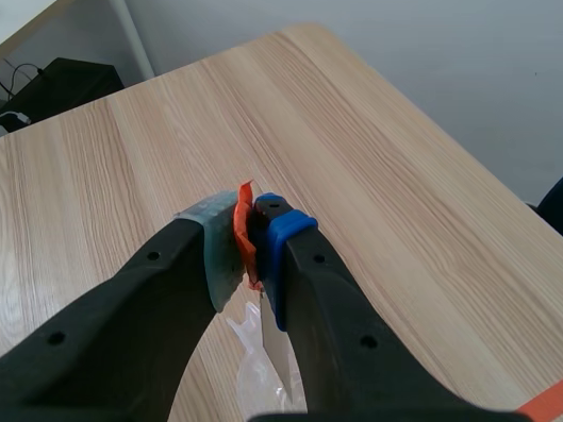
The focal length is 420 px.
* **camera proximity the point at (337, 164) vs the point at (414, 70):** the point at (337, 164)
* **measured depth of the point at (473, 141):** 1128 millimeters
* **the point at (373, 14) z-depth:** 946 millimeters
